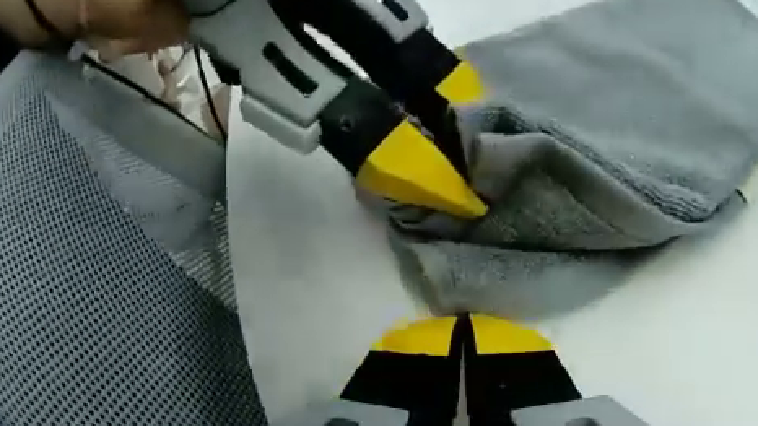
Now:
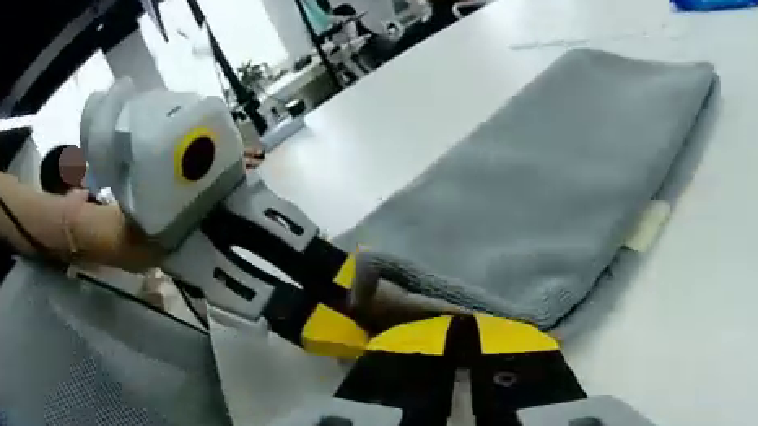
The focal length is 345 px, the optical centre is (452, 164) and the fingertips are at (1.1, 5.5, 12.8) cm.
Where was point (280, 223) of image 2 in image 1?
[377, 2]
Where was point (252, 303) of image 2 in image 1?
[309, 99]
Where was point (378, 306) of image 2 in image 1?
[479, 155]
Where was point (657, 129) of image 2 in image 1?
out of view
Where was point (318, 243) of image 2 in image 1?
[424, 36]
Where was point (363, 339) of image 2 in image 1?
[451, 187]
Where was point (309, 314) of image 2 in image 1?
[385, 134]
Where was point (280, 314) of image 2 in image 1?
[344, 122]
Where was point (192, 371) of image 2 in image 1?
[197, 187]
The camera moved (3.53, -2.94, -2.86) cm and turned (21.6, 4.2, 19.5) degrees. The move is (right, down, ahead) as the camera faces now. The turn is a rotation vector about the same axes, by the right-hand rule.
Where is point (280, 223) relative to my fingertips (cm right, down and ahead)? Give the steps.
Same point in image 1: (377, 2)
Lens distortion: too large to triangulate
Estimated depth: about 18.1 cm
Right of the camera: about -10.0 cm
Down from the camera: about 3.5 cm
From the fingertips = (right, down, depth) - fingertips = (-10.0, 3.5, 18.1) - (1.1, 5.5, 12.8) = (-11.1, -2.0, 5.3) cm
Between the fingers? no
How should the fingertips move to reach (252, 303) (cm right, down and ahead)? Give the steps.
Same point in image 1: (309, 99)
Lens distortion: too large to triangulate
Estimated depth: about 13.8 cm
Right of the camera: about -9.8 cm
Down from the camera: about 6.8 cm
From the fingertips = (right, down, depth) - fingertips = (-9.8, 6.8, 13.8) - (1.1, 5.5, 12.8) = (-10.9, 1.3, 1.0) cm
Between the fingers? no
